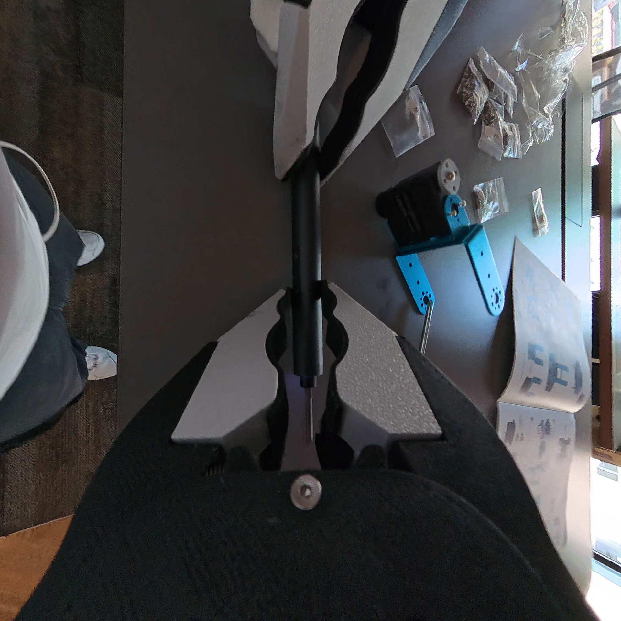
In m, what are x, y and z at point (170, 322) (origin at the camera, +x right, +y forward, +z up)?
(-0.066, 0.123, -0.006)

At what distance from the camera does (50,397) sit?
12.36 inches

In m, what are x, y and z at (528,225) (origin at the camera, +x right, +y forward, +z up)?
(0.293, 0.350, 0.114)

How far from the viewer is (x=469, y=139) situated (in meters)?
0.269

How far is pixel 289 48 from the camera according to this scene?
0.332 ft

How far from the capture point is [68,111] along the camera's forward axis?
0.867m

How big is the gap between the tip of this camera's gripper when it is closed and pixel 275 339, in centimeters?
5.9

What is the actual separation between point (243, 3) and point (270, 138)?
7.0 centimetres

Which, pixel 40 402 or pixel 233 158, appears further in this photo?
pixel 40 402

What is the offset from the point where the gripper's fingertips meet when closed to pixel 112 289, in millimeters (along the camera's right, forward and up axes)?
(-720, 796, 64)

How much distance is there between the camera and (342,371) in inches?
3.22

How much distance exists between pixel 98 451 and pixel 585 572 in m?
1.332

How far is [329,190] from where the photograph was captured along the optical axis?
0.569ft

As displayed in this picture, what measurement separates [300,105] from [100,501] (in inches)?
5.82

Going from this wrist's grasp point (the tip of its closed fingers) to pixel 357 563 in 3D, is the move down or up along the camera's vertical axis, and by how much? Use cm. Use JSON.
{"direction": "down", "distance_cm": 5.4}

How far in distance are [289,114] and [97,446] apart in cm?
122.8

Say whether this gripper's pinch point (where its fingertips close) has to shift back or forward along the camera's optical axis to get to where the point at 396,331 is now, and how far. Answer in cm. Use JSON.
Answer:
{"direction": "forward", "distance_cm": 5.5}

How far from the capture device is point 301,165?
14.6 centimetres

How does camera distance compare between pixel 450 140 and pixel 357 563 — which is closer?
pixel 357 563

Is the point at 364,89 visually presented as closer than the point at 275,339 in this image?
No

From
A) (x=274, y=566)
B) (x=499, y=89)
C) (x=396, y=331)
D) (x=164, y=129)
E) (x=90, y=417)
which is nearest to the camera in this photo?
(x=274, y=566)

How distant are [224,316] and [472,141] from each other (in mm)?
311

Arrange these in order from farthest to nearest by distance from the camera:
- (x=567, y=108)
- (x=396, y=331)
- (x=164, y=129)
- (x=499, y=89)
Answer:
(x=567, y=108)
(x=499, y=89)
(x=396, y=331)
(x=164, y=129)

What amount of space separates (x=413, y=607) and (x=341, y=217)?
0.177m

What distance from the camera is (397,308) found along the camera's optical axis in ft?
0.687

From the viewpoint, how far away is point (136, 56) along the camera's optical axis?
4.56 inches

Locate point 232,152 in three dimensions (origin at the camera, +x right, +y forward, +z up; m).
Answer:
(-0.041, 0.139, 0.084)
